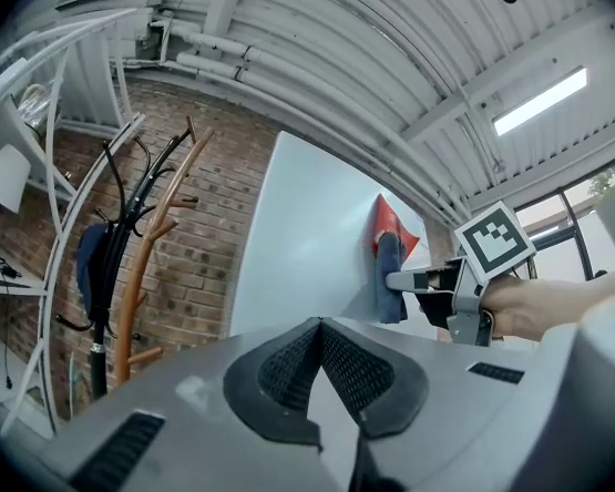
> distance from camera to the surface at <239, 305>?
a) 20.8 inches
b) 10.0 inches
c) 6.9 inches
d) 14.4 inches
c) 6.9 inches
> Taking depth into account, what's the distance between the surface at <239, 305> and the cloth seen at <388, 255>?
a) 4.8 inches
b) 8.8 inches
b) 8.8 inches
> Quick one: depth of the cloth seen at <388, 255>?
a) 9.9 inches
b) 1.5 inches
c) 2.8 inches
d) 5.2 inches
a) 9.9 inches
